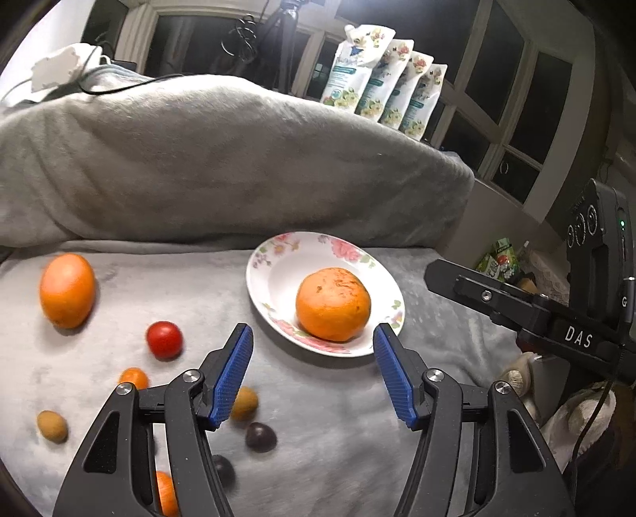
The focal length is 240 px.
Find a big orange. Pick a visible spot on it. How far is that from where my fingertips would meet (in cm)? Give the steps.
Where the fingertips would meet: pixel (312, 328), depth ≈ 13.1 cm
Big orange: pixel (333, 304), depth ≈ 20.1 cm
Ahead = object depth - fingertip depth = 20.1 - 13.1 = 7.0 cm
Right of the fingertips ≈ 1.7 cm
Down from the fingertips ≈ -0.1 cm
Straight-line distance = √(ahead² + right² + down²) = √(7.0² + 1.7² + (-0.1)²) = 7.2 cm
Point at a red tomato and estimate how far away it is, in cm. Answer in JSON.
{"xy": [164, 339], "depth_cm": 16.0}
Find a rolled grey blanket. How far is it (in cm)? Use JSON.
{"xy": [223, 159], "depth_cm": 21.6}
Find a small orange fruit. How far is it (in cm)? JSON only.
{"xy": [134, 378], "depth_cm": 13.0}
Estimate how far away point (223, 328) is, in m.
0.212
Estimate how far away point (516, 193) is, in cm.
150.0
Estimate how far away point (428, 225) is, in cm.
42.6
